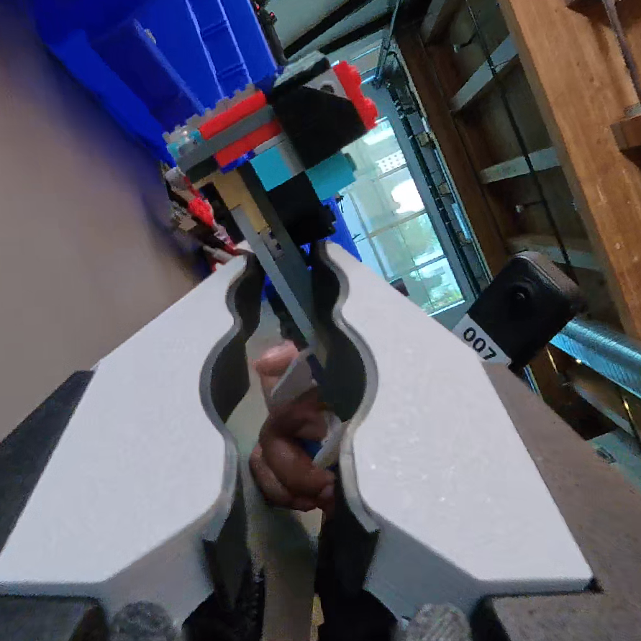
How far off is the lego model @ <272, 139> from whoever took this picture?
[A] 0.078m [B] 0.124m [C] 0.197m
B
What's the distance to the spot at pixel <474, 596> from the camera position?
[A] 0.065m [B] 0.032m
A
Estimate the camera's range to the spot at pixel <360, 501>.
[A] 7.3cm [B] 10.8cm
A
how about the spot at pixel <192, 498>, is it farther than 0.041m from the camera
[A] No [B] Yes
B
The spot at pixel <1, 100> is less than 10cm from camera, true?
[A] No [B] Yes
A
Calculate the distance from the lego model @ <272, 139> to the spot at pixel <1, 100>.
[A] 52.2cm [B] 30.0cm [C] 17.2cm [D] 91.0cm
C
